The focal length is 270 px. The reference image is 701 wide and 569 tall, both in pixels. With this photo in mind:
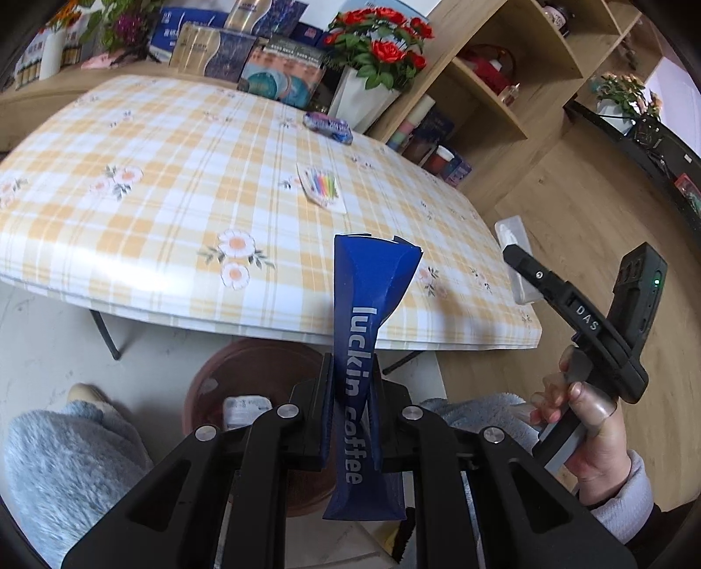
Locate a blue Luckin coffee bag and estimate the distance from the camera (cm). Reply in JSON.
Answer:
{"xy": [370, 314], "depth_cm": 9.4}

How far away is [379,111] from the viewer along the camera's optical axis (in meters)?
0.638

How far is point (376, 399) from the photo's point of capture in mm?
87

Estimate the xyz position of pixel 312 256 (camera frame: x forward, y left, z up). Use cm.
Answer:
(29.4, 4.0, 3.8)

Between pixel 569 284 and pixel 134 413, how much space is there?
77.5 cm

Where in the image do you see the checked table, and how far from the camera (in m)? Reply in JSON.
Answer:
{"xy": [153, 210], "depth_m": 0.213}

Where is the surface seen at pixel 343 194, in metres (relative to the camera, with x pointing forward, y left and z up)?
(0.408, 0.008, 0.152)

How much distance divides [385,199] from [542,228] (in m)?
0.644

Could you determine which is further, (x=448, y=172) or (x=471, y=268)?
(x=448, y=172)

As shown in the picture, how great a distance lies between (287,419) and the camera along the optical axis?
72 mm

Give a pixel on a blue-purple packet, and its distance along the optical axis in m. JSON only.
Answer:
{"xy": [328, 124], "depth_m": 0.526}

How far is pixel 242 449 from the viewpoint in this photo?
0.064 meters

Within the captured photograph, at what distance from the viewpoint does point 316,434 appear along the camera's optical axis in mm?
70

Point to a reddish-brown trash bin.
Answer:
(245, 377)

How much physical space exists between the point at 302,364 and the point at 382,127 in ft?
2.208

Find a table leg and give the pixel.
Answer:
(105, 332)

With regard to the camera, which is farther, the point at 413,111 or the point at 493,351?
the point at 493,351

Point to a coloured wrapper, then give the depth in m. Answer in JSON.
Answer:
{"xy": [322, 185], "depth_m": 0.387}

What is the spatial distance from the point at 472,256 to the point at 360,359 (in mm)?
543

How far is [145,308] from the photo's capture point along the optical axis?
0.184 metres

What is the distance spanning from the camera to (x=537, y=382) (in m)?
0.663

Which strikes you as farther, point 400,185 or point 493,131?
point 493,131

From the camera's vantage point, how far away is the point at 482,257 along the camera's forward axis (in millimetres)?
599
